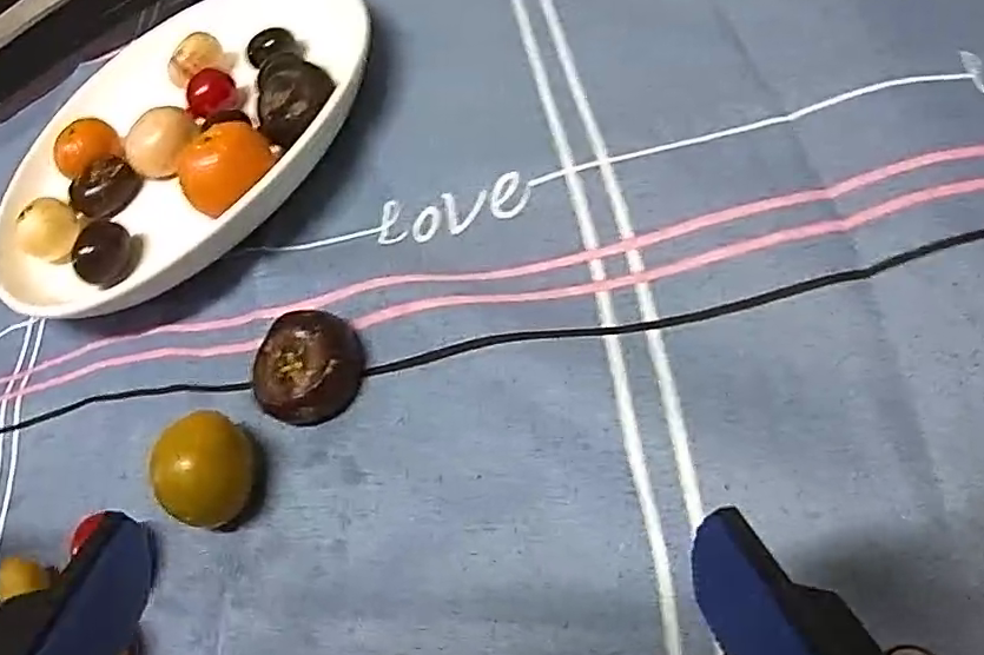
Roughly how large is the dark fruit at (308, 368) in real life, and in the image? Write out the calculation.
True size ~ 4.2 cm
Endpoints: (282, 421), (334, 316)
Size in the image = sqrt((334 - 282)**2 + (421 - 316)**2) = 117 px
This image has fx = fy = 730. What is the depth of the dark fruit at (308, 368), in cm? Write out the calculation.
Depth = focal length * true size / size in the image = 730 * 4.2 / 117 = 26.2 cm
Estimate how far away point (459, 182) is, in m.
0.294
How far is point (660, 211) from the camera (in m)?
0.242
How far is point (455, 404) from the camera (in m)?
0.237
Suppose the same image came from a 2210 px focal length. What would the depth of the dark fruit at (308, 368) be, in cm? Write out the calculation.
Depth = focal length * true size / size in the image = 2210 * 4.2 / 117 = 79.3 cm
